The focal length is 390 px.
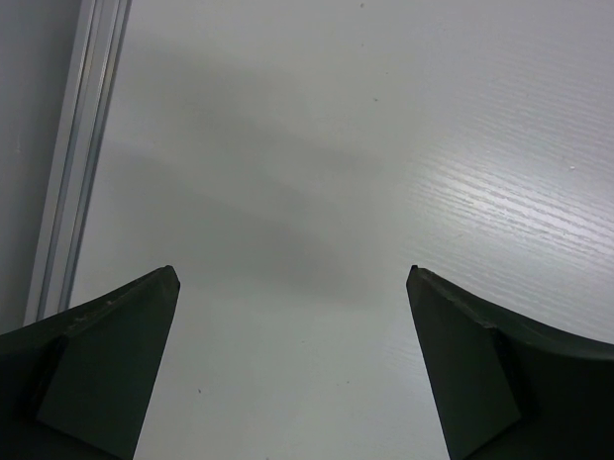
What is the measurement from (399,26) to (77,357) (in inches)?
8.63

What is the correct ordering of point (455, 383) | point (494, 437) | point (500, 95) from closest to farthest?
1. point (494, 437)
2. point (455, 383)
3. point (500, 95)

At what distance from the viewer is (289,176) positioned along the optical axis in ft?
0.787

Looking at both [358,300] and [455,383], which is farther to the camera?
[358,300]

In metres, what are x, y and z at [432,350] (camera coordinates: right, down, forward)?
(0.039, 0.038, 0.120)

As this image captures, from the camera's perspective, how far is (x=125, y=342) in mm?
107

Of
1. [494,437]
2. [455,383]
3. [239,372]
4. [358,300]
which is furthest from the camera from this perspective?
[239,372]

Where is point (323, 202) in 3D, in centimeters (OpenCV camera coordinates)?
(1.0, -1.7, 24.0)

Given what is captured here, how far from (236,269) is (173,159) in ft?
0.267

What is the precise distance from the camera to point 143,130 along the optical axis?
0.814 feet

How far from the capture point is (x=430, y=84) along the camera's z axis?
0.219m

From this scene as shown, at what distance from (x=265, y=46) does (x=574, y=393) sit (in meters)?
0.226

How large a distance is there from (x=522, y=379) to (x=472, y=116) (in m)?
0.184

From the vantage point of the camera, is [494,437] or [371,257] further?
[371,257]

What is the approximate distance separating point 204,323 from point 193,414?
7.2 centimetres

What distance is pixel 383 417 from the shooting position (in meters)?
0.259

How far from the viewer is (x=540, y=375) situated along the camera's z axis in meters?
0.064

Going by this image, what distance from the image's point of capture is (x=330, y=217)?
241mm

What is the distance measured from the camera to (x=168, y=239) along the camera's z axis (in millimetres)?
259

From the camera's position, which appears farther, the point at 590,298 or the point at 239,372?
the point at 239,372

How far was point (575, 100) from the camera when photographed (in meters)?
0.210

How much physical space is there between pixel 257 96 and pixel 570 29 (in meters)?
0.175

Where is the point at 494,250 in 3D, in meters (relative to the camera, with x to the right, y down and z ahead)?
(0.112, 0.012, 0.230)
